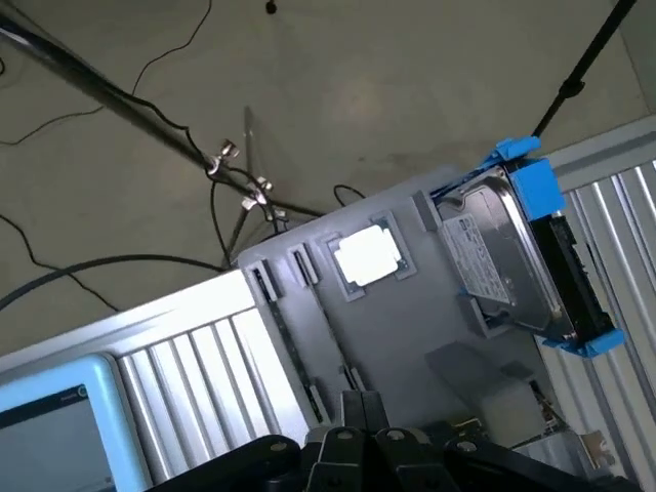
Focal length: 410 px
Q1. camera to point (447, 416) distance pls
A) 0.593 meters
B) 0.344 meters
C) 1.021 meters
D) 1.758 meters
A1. B)

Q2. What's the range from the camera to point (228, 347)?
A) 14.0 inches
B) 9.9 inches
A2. A)

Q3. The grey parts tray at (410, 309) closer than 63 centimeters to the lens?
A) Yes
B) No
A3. A)

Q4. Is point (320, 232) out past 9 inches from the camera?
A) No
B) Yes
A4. B)

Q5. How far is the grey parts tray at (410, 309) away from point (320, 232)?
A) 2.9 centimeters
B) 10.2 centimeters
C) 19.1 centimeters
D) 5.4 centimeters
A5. B)

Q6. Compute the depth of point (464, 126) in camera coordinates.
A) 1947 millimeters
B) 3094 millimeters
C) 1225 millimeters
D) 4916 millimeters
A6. C)

